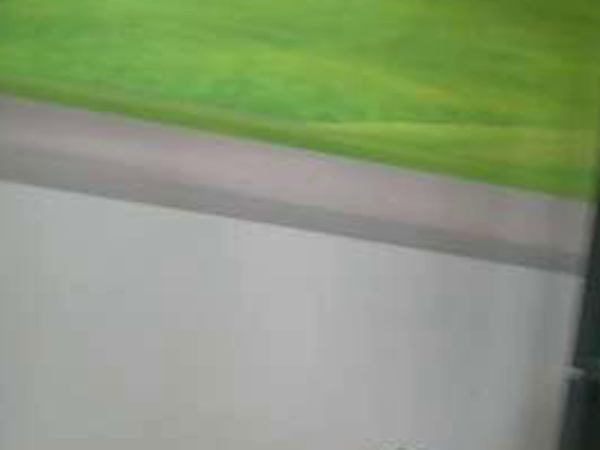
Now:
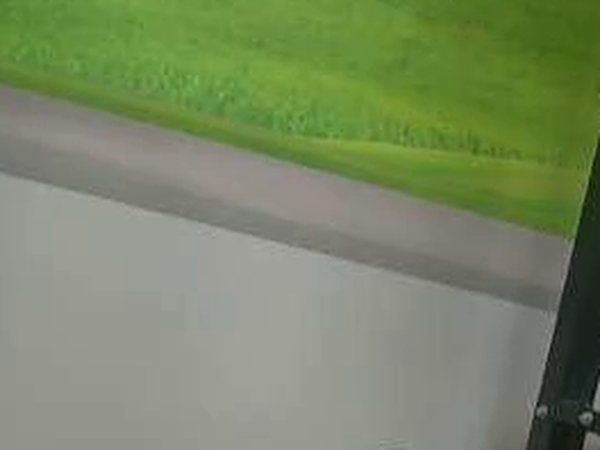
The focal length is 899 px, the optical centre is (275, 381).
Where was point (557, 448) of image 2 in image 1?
[592, 408]
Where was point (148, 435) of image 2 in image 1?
[187, 429]
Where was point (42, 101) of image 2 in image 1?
[56, 110]
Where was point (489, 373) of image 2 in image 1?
[518, 341]
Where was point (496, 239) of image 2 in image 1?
[514, 208]
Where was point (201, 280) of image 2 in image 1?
[226, 273]
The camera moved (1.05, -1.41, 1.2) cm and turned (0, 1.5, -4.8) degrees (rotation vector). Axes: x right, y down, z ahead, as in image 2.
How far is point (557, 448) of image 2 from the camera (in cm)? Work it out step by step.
Same point in image 1: (592, 408)
Lens distortion: small
Corrected for the turn = (592, 408) rotated by (0, -1.5, 4.8) degrees = (562, 433)
Disparity in y = 433 - 448 = -15 px
Pixels from centre = 433 - 381 = 52 px
Depth = (focal length · move down - pixels from centre · move ahead) / disparity = (899 · (-1.41) - 52 · 1.2) / (-15) = (-1267.59 - 62.4) / (-15) = -1329.99 / (-15) = 88.7 cm
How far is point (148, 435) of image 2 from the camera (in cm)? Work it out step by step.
Same point in image 1: (187, 429)
Lens distortion: small
Corrected for the turn = (187, 429) rotated by (0, -1.5, 4.8) degrees = (159, 421)
Disparity in y = 421 - 435 = -14 px
Pixels from centre = 421 - 381 = 40 px
Depth = (focal length · move down - pixels from centre · move ahead) / disparity = (899 · (-1.41) - 40 · 1.2) / (-14) = (-1267.59 - 48) / (-14) = -1315.59 / (-14) = 94.0 cm
